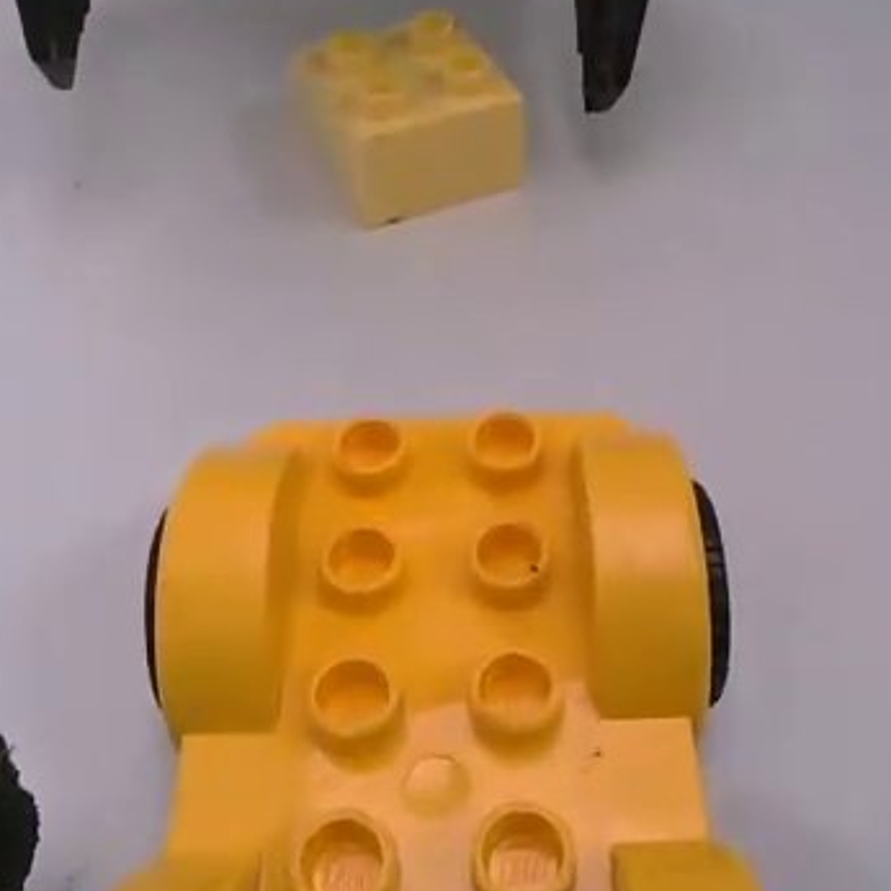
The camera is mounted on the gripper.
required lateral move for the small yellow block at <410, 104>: left
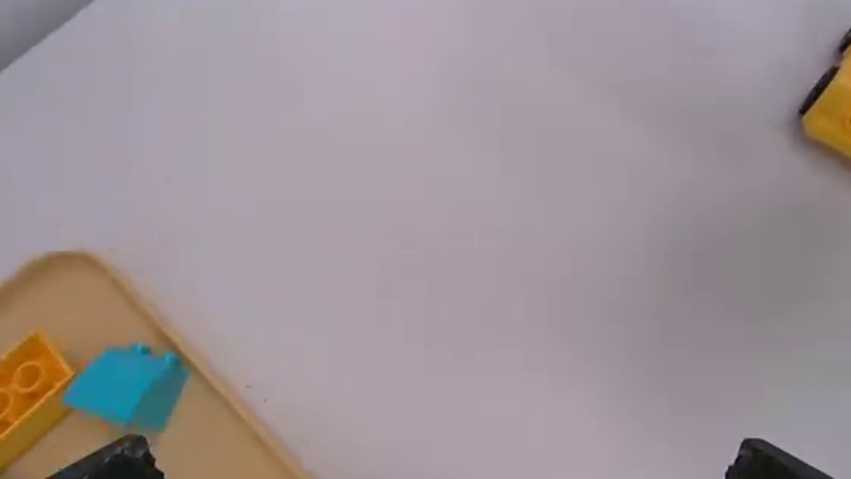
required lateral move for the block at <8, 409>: left
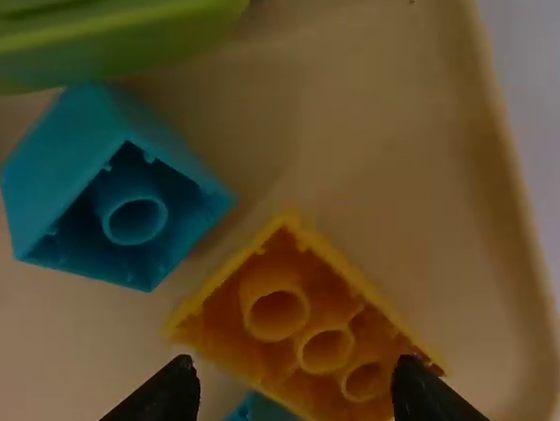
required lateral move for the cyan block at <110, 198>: left
